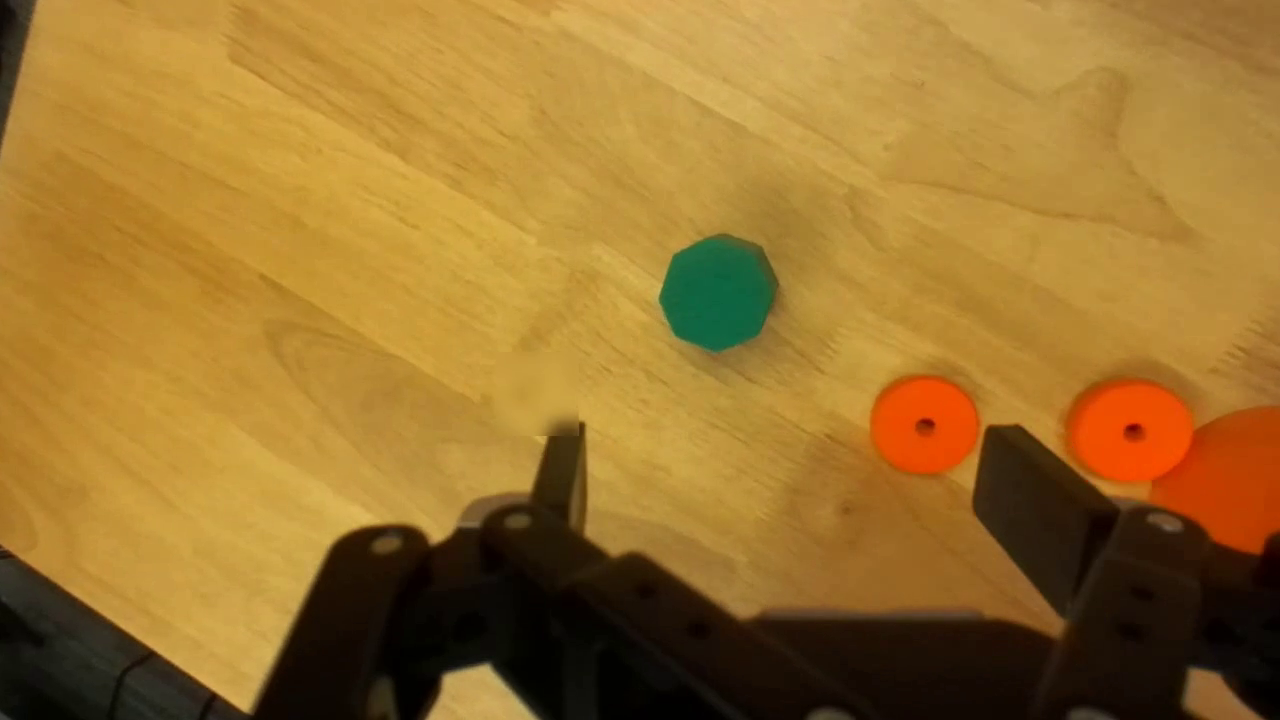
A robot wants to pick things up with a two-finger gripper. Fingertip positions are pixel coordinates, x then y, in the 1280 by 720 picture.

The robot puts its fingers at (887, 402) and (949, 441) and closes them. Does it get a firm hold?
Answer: No

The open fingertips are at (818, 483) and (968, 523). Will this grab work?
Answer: No

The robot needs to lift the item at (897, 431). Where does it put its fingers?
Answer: [[846, 448], [997, 385]]

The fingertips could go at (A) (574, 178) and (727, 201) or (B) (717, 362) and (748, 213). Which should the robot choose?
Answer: B

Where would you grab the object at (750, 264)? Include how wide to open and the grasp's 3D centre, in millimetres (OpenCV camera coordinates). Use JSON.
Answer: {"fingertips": [[671, 227], [775, 349]], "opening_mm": 60, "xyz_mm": [31, -28, 275]}

